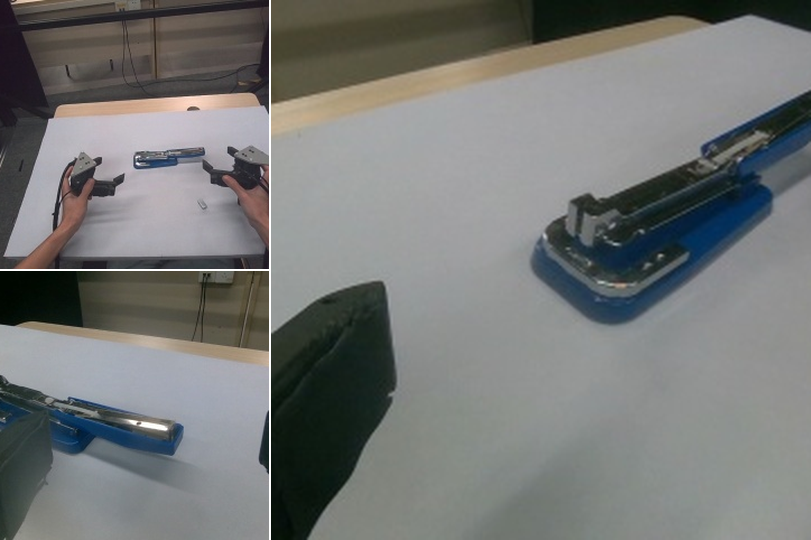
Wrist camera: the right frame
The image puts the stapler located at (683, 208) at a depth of 21.7 centimeters.
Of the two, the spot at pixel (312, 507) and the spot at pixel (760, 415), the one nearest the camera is the spot at pixel (312, 507).
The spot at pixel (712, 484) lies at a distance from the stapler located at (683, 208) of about 11.7 centimeters.
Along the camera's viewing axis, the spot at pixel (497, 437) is 16.0 centimeters out.
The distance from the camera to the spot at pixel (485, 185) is 27.1 centimeters.
